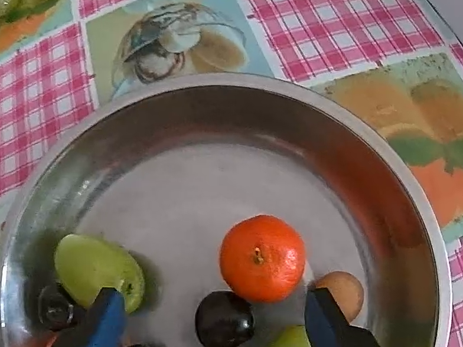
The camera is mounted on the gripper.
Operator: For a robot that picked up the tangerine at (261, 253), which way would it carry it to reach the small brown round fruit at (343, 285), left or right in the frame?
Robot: Right.
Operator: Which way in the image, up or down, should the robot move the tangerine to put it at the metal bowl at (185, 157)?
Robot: Up.
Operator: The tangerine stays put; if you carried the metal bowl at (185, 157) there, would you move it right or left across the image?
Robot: Right.
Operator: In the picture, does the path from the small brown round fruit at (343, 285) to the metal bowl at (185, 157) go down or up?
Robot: Up.
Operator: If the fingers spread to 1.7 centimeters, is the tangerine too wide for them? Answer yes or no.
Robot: Yes.
